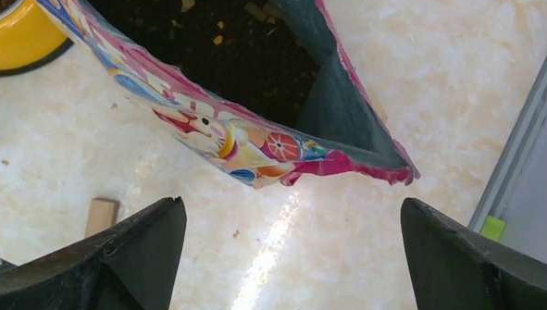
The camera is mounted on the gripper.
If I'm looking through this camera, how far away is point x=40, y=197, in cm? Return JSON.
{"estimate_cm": 44.2}

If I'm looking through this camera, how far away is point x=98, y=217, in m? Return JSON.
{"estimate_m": 0.437}

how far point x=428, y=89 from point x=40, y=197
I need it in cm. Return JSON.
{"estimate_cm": 46.1}

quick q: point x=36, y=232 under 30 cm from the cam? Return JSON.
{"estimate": false}

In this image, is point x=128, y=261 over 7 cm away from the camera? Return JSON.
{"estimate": true}

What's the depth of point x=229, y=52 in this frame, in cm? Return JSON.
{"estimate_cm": 42.4}

